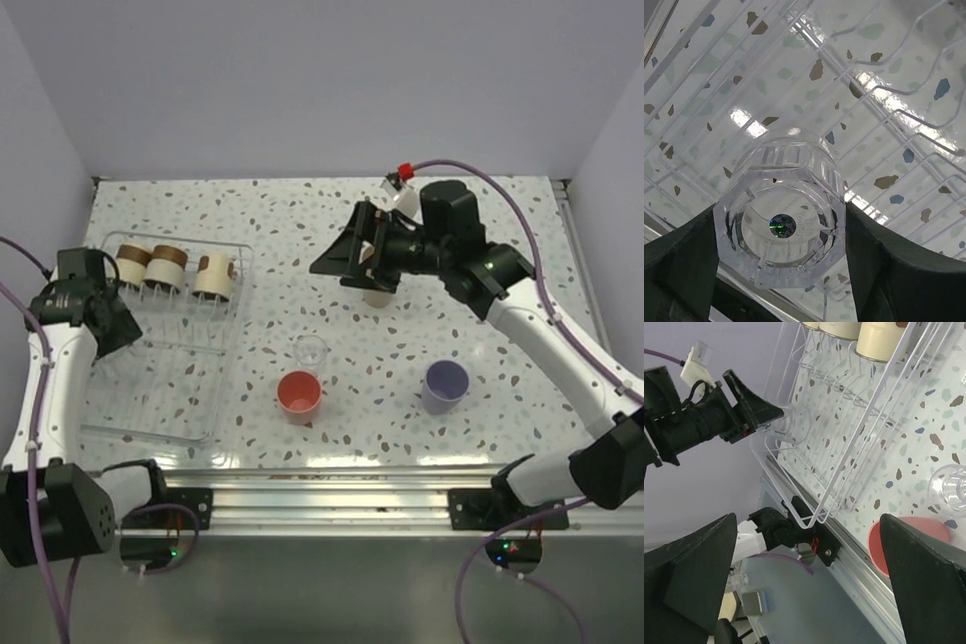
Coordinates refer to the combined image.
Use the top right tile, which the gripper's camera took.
1. What distance separates the dish rack at pixel (896, 101) from the camera, in mm? Tell me briefly.
Maybe 265 mm.
2. What's the depth of the point at (769, 33) in this frame, in mm? Tell me briefly.
Somewhere near 249 mm.
3. The point at (755, 255) or the point at (901, 31): which one is farther away from the camera? Answer in a sentence.
I think the point at (901, 31).
4. Which of the point at (749, 173) and the point at (825, 96) is at the front, depth-wise? Tell me briefly.
The point at (749, 173), I think.
5. What's the depth of the point at (836, 98) in this frame, in mm? Tell me briefly.
Maybe 265 mm.
